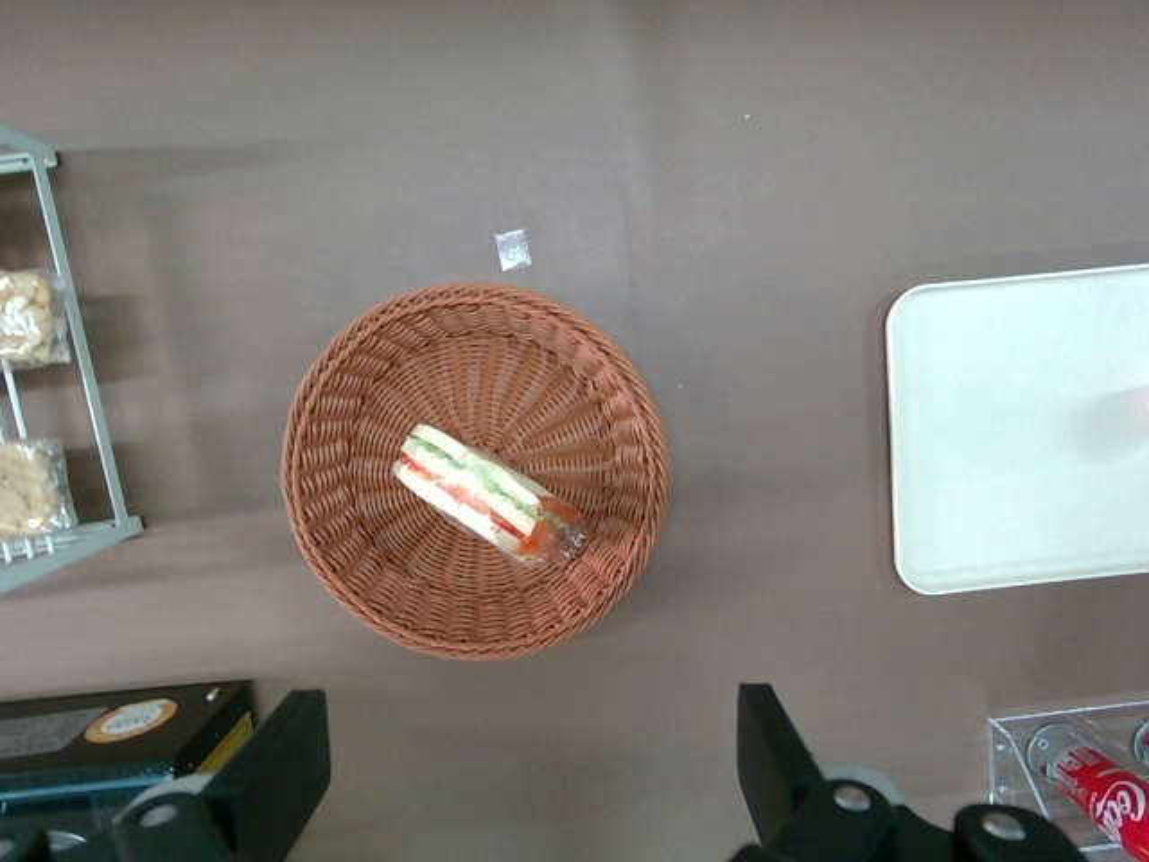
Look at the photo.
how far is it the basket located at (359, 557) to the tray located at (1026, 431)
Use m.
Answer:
0.570 m.
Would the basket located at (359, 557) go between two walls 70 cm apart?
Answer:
Yes.
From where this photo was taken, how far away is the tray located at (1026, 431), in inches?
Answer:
23.2 in.
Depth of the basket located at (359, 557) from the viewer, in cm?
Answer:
56.9 cm.
